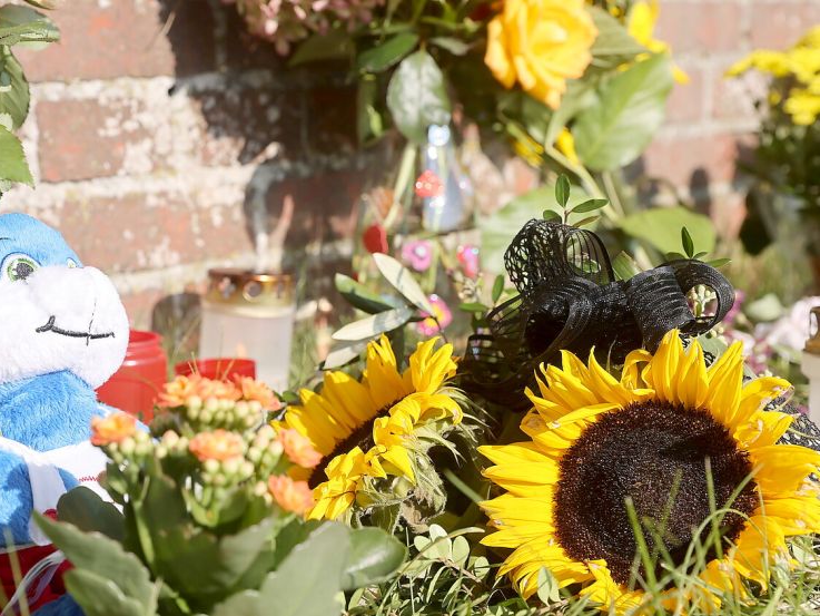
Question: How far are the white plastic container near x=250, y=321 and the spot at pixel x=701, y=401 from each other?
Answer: About 0.399 m

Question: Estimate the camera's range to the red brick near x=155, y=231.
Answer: About 1.200 m

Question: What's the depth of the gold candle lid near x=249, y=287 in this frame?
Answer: About 1.118 m

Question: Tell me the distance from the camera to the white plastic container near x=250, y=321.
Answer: About 1.123 m

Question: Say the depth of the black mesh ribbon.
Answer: About 0.812 m

